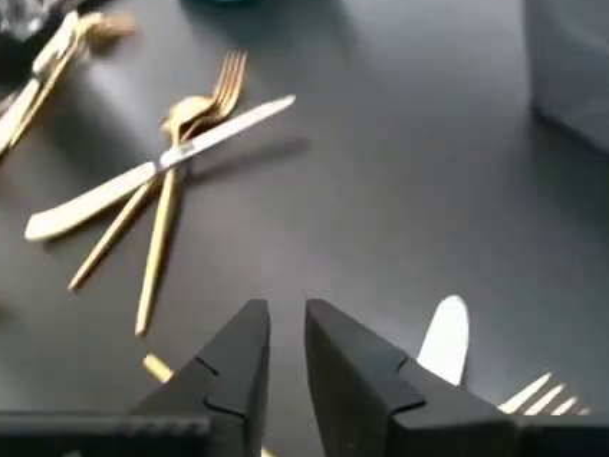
**how far r the fingers from the cream-handled steel knife near (x=55, y=222)
[cm] Just the number.**
27.6

**move needed by the fingertips to reach the gold fork near (x=227, y=101), gripper frame
[cm]**
2.4 left / 2.9 up / 26.7 forward

